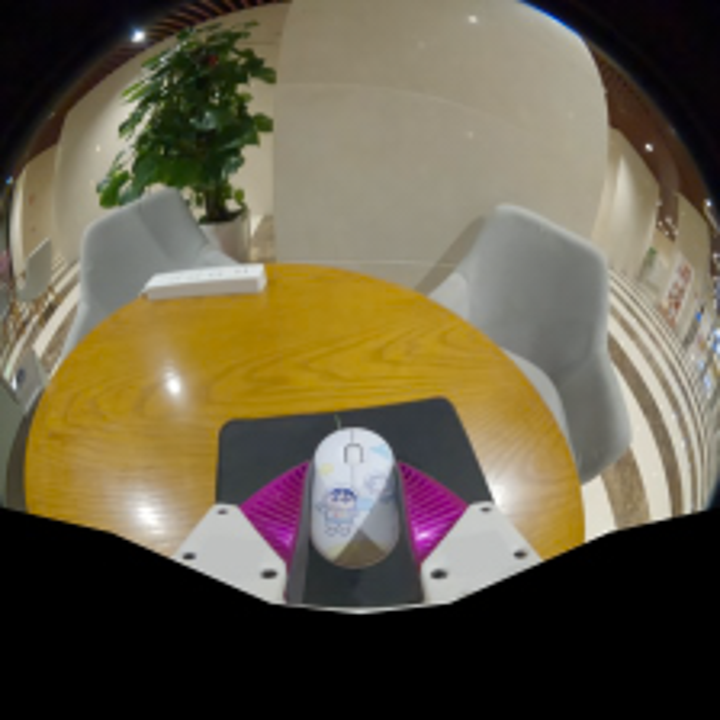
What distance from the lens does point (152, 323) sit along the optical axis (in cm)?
35.8

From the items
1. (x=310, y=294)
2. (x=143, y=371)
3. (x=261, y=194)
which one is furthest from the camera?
(x=261, y=194)

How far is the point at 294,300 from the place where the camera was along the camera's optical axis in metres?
0.414

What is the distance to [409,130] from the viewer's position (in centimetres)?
60.5

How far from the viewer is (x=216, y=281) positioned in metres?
0.401

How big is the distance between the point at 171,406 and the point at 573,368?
105.3cm

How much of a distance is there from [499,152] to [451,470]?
3.172 ft

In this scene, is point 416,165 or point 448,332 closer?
point 448,332

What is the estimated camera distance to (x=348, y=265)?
2.982 feet

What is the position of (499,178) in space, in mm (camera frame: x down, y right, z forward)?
(-615, 474, 720)

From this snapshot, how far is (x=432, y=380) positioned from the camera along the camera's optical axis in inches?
12.71

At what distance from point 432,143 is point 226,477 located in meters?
0.929

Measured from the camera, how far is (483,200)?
780 millimetres

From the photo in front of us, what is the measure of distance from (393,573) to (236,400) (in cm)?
23.1

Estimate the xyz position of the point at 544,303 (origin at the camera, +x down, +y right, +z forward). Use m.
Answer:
(-0.180, 0.601, 0.762)

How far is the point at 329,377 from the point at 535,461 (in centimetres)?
25.2

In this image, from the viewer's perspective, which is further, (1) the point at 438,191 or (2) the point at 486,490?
(1) the point at 438,191

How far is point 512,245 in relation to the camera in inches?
29.16

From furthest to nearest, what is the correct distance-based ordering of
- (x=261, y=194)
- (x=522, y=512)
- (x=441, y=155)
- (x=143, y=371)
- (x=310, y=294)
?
(x=261, y=194) > (x=441, y=155) > (x=310, y=294) > (x=143, y=371) > (x=522, y=512)

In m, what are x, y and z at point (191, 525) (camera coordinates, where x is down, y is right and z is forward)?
(0.147, -0.149, 0.180)

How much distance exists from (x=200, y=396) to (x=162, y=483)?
111 mm

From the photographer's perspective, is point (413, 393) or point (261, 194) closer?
point (413, 393)

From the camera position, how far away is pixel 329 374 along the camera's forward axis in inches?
12.53
